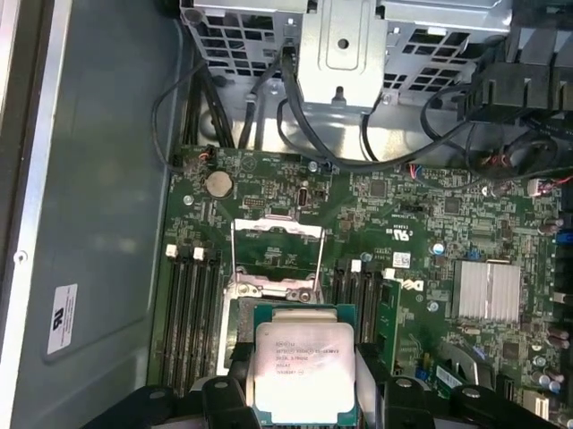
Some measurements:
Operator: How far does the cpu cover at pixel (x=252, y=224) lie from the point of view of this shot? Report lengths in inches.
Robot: 9.1
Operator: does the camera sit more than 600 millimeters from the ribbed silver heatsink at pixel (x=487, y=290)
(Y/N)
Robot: N
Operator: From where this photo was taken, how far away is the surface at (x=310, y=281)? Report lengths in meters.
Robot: 0.266
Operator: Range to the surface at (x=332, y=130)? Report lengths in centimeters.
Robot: 29.3
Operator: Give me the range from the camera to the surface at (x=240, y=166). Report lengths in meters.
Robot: 0.279
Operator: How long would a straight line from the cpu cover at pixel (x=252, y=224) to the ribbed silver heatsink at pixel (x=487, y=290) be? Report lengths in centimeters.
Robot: 17.8
